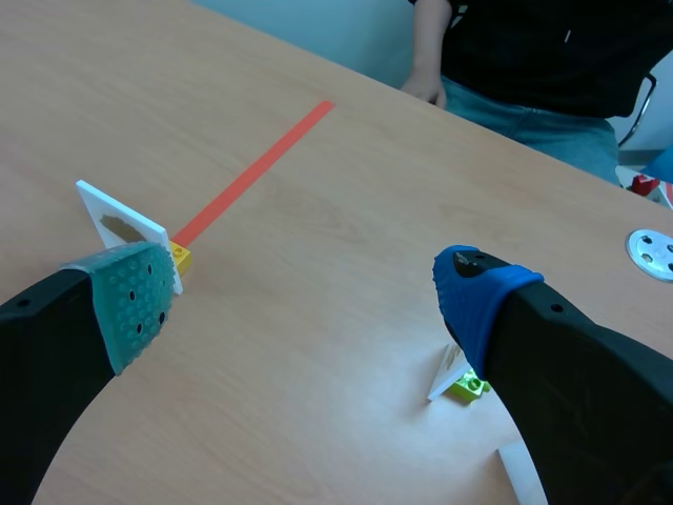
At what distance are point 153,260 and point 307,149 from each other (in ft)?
1.415

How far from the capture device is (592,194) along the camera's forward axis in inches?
21.60

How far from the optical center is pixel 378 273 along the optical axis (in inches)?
17.25

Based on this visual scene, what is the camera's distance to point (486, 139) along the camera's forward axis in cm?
58.9

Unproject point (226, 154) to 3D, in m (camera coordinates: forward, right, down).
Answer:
(0.514, -0.146, -0.120)

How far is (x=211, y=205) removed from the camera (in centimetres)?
46.6

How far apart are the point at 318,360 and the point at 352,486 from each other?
4.20 inches

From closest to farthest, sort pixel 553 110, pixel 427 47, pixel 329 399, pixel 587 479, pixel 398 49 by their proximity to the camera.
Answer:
pixel 587 479, pixel 329 399, pixel 427 47, pixel 553 110, pixel 398 49

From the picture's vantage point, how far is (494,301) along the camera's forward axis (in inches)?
3.79

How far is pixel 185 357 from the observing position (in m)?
0.366

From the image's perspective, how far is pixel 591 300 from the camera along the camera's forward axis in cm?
44.9

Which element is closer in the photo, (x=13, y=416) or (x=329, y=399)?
(x=13, y=416)

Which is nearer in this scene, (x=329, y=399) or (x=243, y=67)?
(x=329, y=399)

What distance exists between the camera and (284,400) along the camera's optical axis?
0.354 meters

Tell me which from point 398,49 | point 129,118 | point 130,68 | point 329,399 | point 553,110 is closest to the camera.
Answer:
point 329,399

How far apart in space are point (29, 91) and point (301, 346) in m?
0.512

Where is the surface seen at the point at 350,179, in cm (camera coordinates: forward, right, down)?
(51.3, 0.9, -8.8)

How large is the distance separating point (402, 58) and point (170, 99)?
2.417ft

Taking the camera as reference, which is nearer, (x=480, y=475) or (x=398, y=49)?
(x=480, y=475)

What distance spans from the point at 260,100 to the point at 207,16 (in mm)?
249

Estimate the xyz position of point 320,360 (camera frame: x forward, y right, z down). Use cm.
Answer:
(37.8, -2.1, 10.1)

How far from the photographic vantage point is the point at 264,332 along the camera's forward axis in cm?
38.7

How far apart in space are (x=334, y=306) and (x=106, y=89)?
44.7cm
